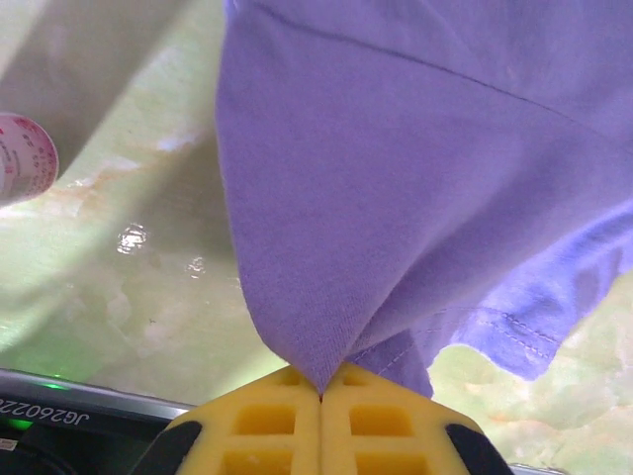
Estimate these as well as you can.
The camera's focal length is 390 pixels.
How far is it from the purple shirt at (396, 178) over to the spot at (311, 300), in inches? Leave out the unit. 2.8
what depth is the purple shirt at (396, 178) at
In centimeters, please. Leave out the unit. 15.0
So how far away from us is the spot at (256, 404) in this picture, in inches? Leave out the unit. 2.8
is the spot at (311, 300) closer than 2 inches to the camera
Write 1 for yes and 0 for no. 0
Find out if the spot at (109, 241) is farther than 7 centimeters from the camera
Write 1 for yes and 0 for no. 1
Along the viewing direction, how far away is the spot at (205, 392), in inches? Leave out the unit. 6.3
